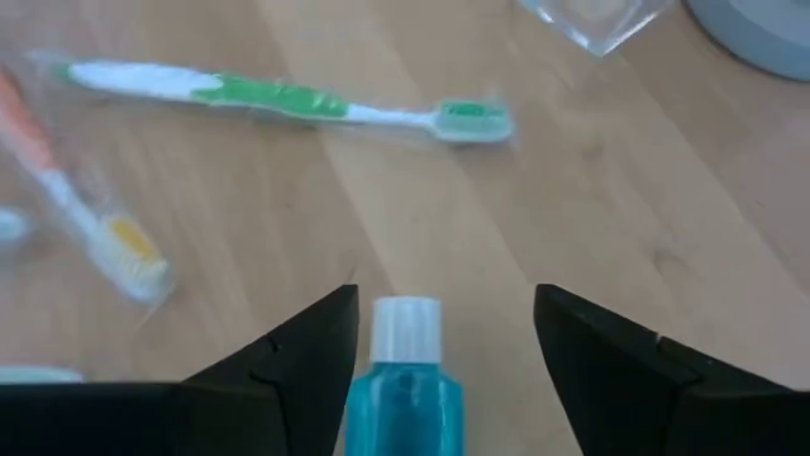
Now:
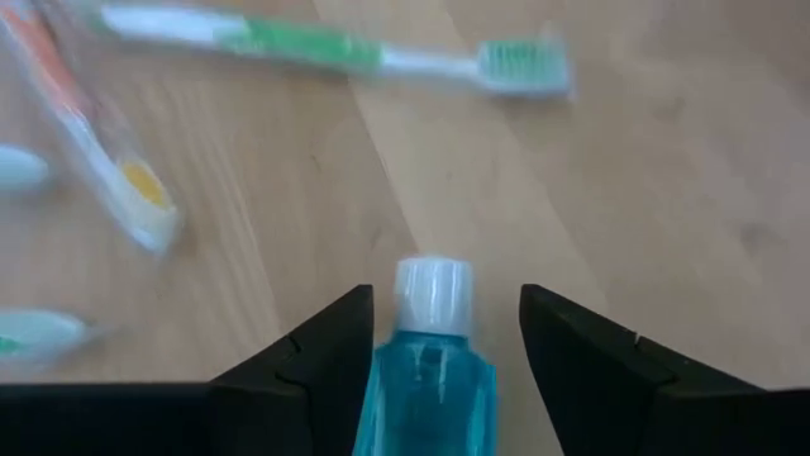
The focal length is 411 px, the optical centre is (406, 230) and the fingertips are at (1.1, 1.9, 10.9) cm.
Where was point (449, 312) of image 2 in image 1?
[422, 343]
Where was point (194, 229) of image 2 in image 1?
[184, 281]
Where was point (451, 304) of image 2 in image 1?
[422, 337]
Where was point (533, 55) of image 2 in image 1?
[481, 113]
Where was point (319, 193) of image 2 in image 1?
[297, 237]
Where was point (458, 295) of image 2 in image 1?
[429, 328]
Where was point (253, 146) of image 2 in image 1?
[232, 196]
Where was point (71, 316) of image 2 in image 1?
[69, 369]
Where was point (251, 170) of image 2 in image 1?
[232, 220]
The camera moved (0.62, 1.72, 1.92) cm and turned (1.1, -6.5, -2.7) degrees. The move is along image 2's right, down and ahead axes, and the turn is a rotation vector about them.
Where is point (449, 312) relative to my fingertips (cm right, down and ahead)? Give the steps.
Match in image 1: (422, 343)
Lens distortion: small
Without the rotation = (422, 343) rotated by (-1.1, 6.5, 2.7) degrees = (464, 354)
Disparity in y = 354 − 312 = 42 px
Pixels from centre = 354 − 230 = 124 px
Depth = (focal length × move down − pixels from centre × move ahead) / disparity = (411 × 1.72 − 124 × 1.92) / 42 = (706.92 − 238.08) / 42 = 468.84 / 42 = 11.2 cm
Right of the camera = (x − centre x) × depth / focal length = (449 − 406) × 11.2 / 411 = 1.2 cm
Down from the camera = (y − centre y) × depth / focal length = (312 − 230) × 11.2 / 411 = 2.2 cm
From the fingertips = (right, down, depth) − fingertips = (1.2, 2.2, 11.2) − (1.1, 1.9, 10.9) = (0.1, 0.3, 0.3) cm
Between the fingers? yes
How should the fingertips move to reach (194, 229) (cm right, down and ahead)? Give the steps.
Match in image 1: (184, 281)
Lens distortion: small
Without the rotation = (184, 281) rotated by (-1.1, 6.5, 2.7) degrees = (238, 277)
Disparity in y = 277 − 229 = 48 px
Pixels from centre = 277 − 230 = 47 px
Depth = (focal length × move down − pixels from centre × move ahead) / disparity = (411 × 1.72 − 47 × 1.92) / 48 = (706.92 − 90.24) / 48 = 616.68 / 48 = 12.8 cm
Right of the camera = (x − centre x) × depth / focal length = (194 − 406) × 12.8 / 411 = -6.6 cm
Down from the camera = (y − centre y) × depth / focal length = (229 − 230) × 12.8 / 411 = 0.0 cm
From the fingertips = (right, down, depth) − fingertips = (-6.6, 0.0, 12.8) − (1.1, 1.9, 10.9) = (-7.7, -1.9, 1.9) cm
Between the fingers? no
